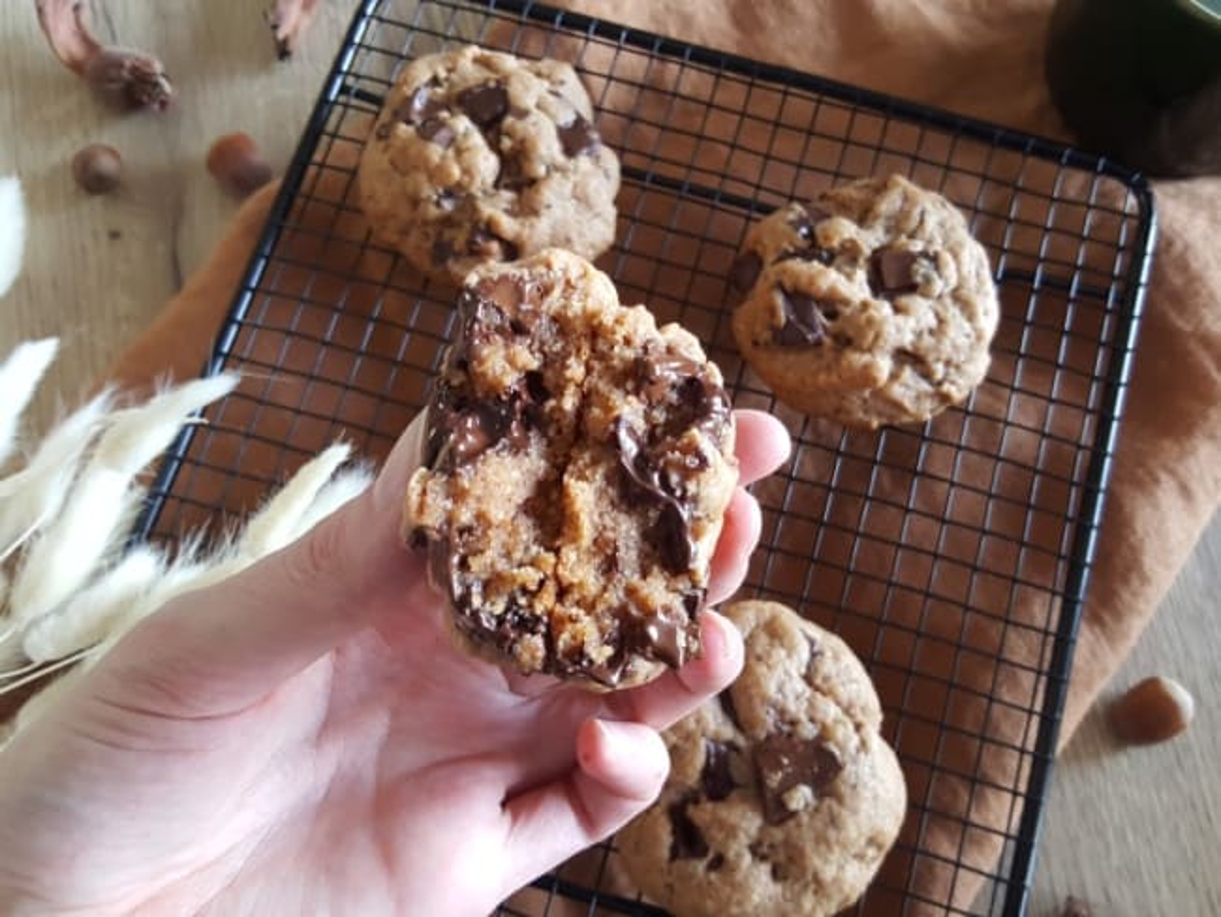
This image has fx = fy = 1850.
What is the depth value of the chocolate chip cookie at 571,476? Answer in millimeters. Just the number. 311
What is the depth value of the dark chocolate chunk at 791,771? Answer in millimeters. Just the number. 405
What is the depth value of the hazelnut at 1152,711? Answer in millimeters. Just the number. 443
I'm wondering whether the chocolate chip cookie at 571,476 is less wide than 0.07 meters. Yes.
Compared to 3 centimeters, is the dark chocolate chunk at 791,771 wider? No.
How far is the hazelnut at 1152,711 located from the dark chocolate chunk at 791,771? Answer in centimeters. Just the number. 10
